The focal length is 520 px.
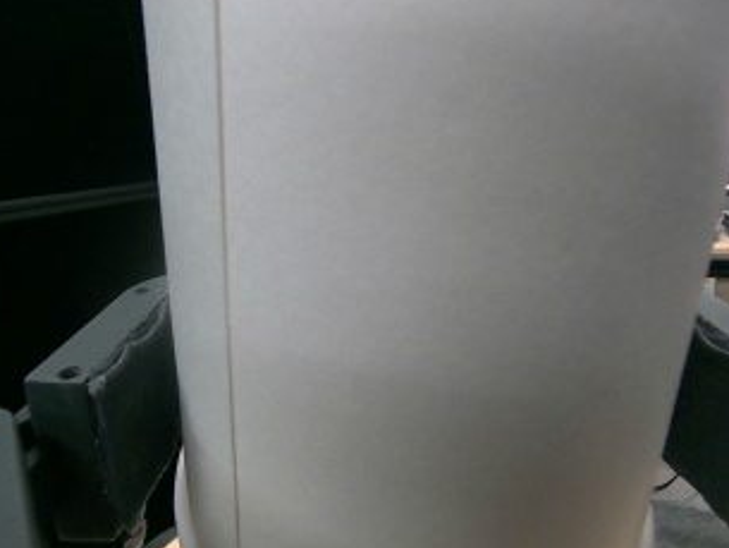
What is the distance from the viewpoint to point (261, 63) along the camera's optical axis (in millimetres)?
46

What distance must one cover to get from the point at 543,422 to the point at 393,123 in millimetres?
34

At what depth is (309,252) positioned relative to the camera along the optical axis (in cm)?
5.0

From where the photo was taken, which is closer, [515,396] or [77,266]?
[515,396]

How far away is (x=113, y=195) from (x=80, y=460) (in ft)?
4.04

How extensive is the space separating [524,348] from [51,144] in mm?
1242

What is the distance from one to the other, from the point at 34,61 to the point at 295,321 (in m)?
1.27

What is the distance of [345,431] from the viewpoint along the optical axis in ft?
0.18

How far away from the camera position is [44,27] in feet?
3.49

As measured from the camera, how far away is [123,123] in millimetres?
1211

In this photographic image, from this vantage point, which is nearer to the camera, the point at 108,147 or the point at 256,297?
the point at 256,297

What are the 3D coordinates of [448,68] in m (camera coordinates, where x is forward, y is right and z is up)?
(0.043, 0.007, 0.017)

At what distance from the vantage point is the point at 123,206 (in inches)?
47.23

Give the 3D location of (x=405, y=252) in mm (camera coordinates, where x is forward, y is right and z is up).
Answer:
(48, 4, 2)

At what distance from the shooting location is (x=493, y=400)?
5.2 cm

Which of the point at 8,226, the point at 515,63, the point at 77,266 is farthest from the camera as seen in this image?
the point at 77,266

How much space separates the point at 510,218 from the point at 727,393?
47 mm

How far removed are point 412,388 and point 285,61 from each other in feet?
0.11

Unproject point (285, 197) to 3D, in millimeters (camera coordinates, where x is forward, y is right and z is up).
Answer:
(49, -7, 7)

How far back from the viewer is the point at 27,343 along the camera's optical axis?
1054 millimetres

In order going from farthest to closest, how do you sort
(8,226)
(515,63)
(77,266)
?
(77,266), (8,226), (515,63)

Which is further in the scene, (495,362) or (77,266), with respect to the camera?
(77,266)

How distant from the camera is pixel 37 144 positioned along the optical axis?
3.411 feet
